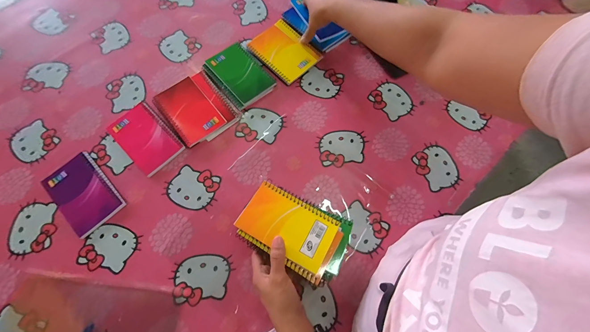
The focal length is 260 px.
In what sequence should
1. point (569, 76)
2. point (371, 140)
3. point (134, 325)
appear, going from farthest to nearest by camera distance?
point (371, 140) > point (134, 325) > point (569, 76)

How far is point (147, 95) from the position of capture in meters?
0.500

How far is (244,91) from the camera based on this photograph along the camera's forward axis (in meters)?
0.499

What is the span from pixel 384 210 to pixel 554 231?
0.924 ft

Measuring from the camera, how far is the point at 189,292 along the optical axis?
390 mm

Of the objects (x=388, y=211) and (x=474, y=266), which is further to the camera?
(x=388, y=211)

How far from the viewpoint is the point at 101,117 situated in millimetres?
486

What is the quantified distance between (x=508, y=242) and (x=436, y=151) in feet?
1.083

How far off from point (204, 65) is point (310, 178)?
311 millimetres

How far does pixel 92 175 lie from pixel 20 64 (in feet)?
1.031

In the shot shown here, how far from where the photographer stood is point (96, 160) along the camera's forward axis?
45.4cm

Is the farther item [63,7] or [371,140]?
[63,7]

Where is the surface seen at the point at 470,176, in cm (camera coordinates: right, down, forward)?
(31.6, 1.9, 46.2)

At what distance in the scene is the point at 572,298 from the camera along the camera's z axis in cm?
13.6

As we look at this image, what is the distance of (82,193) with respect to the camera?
1.415ft

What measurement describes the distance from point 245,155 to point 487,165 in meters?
0.443

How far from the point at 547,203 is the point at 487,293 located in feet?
0.234

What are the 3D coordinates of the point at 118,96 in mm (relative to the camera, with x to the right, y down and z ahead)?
(-345, -135, 500)

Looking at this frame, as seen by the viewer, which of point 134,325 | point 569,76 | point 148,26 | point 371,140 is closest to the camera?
point 569,76

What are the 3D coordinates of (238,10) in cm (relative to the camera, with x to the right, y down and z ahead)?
(-12.8, -35.0, 57.7)

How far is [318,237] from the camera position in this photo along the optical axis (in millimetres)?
364

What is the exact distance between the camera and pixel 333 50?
1.755 ft

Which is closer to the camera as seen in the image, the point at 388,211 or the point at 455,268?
the point at 455,268
